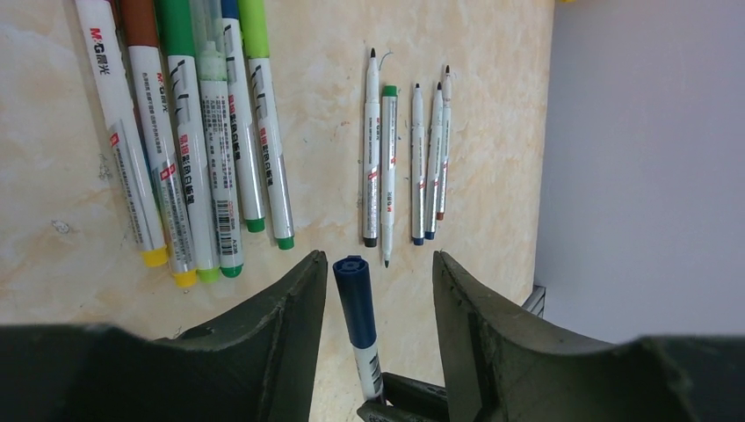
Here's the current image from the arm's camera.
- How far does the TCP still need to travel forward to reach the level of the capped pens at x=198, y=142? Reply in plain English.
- Something like 4.5 centimetres.
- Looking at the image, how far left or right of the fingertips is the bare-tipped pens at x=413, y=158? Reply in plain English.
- My estimate is 2.8 centimetres to the right.
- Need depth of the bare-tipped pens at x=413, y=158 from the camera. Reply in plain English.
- The camera is 30.7 centimetres from the bare-tipped pens at x=413, y=158.
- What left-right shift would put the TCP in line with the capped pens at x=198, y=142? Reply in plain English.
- Maybe 7.7 centimetres to the left.
